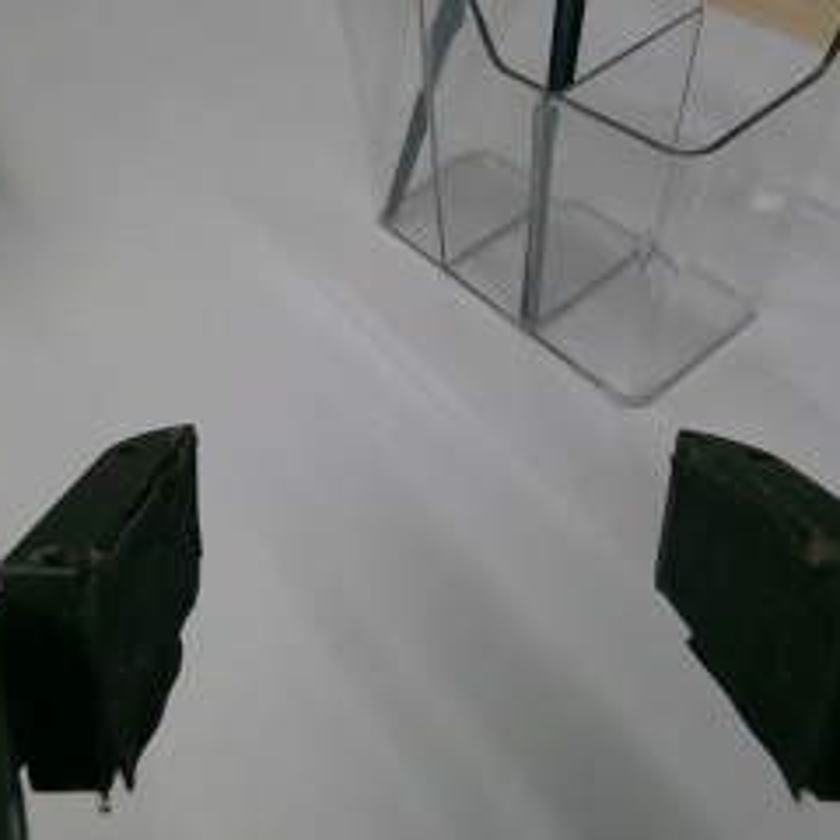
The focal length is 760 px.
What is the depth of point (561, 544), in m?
0.20
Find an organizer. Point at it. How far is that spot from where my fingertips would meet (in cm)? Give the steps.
Where the fingertips would meet: pixel (416, 464), depth ≈ 11.2 cm
Organizer: pixel (596, 194), depth ≈ 17.8 cm
Forward = object depth - fingertip depth = 17.8 - 11.2 = 6.6 cm
Right of the fingertips ≈ 4.8 cm
Down from the fingertips ≈ -6.0 cm
Distance = sqrt(forward^2 + right^2 + down^2) = sqrt(6.6^2 + 4.8^2 + (-6.0)^2) = 10.1 cm
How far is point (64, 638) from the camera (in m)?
0.07
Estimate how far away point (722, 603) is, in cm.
8.6
